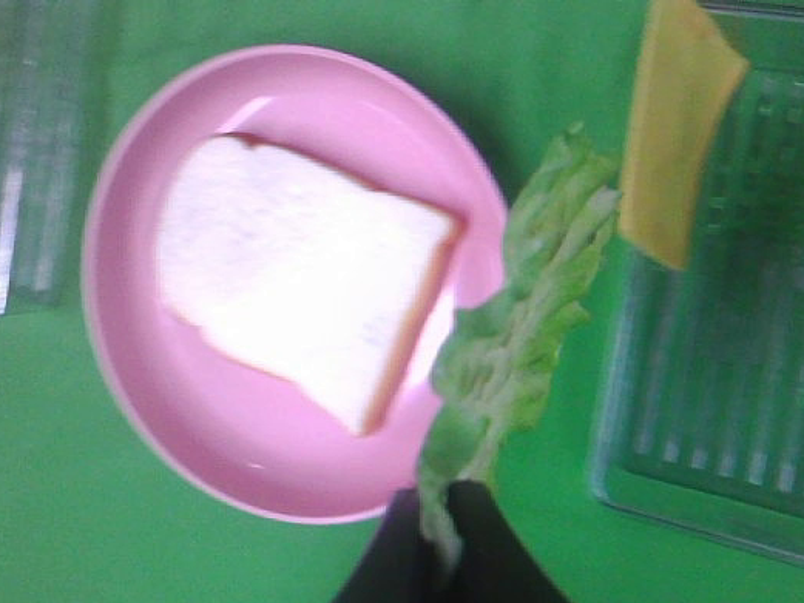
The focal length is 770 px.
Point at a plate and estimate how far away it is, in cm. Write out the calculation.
Position in the image: (230, 424)
Edges: (189, 481), (371, 65)
Size in pixels = sqrt((371 - 189)**2 + (481 - 65)**2) = 454 px
Real size ~ 20.2 cm
Distance = focal length * real size / size in pixels = 770 * 20.2 / 454 = 34.3 cm
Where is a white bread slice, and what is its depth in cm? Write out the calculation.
Position in the image: (306, 270)
Edges: (251, 366), (332, 169)
Size in pixels = sqrt((332 - 251)**2 + (366 - 169)**2) = 213 px
Real size ~ 9.7 cm
Distance = focal length * real size / size in pixels = 770 * 9.7 / 213 = 35.1 cm
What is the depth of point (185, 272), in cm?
36.3
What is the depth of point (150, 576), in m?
0.406
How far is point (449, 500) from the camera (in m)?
0.111
